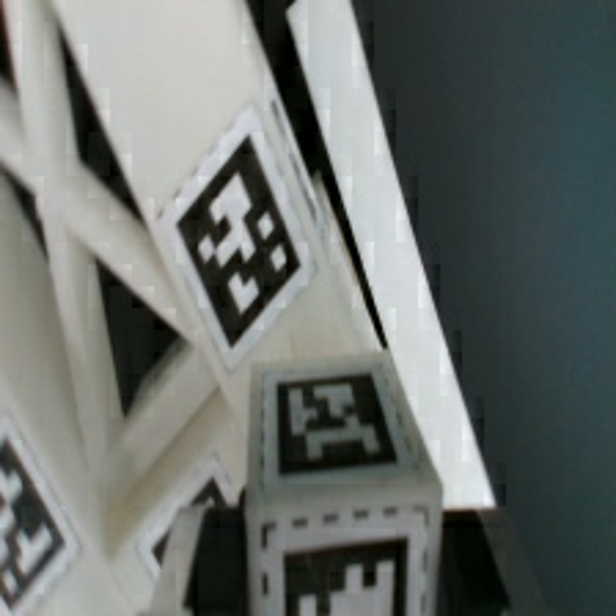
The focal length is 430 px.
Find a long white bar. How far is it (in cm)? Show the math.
Position in the image: (325, 34)
Edge pixels: (364, 261), (417, 246)
Span in pixels = sqrt((417 - 364)^2 + (261 - 246)^2) = 55 px
Physical span ≈ 2.1 cm
Depth = focal length * physical span / span in pixels = 430 * 2.1 / 55 = 16.4 cm
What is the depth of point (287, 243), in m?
0.134
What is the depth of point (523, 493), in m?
0.225
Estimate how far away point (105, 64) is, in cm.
12.5
